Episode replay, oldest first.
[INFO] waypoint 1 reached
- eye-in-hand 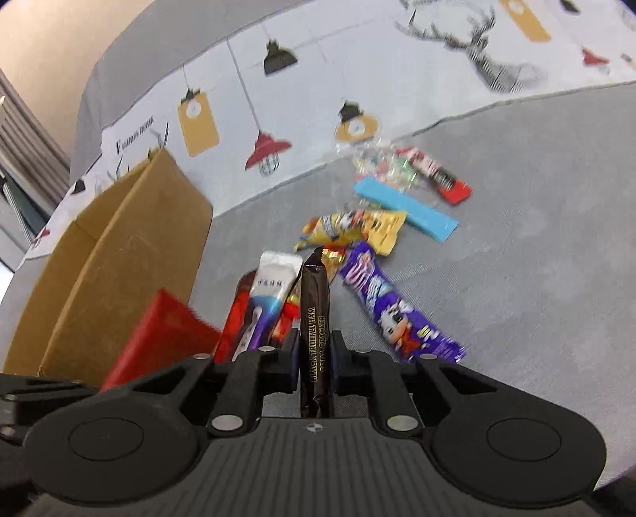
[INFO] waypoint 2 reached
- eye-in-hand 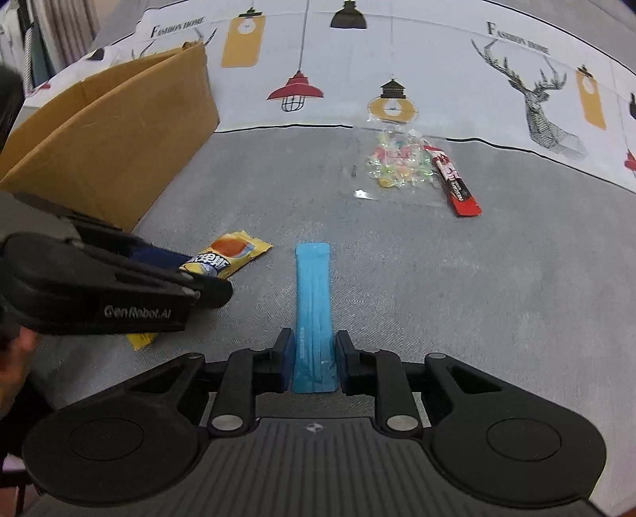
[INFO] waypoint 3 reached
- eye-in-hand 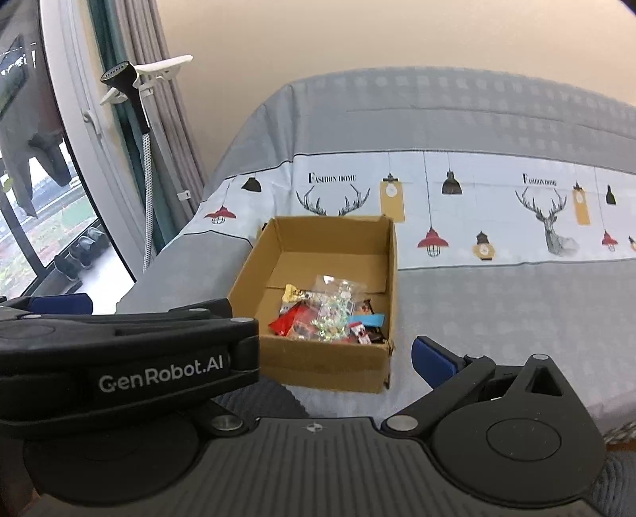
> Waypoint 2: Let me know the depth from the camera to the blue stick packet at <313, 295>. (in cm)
18.1 centimetres.
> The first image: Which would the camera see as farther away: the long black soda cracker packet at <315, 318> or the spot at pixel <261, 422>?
The long black soda cracker packet at <315, 318>.
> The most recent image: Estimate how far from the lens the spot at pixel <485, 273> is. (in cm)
60.9 centimetres.
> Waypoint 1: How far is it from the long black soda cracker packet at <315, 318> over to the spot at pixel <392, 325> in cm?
7.3 centimetres.
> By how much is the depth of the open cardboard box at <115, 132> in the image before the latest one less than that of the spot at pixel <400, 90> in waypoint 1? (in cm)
15.0 centimetres.
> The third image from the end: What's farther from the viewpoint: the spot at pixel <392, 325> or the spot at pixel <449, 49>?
The spot at pixel <449, 49>.
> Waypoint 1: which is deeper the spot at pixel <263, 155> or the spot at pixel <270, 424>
The spot at pixel <263, 155>.
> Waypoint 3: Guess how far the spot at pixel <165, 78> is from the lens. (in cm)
66.2 centimetres.
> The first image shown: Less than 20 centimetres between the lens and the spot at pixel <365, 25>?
No.
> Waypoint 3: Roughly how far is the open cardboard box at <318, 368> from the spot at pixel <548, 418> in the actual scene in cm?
41.2 centimetres.
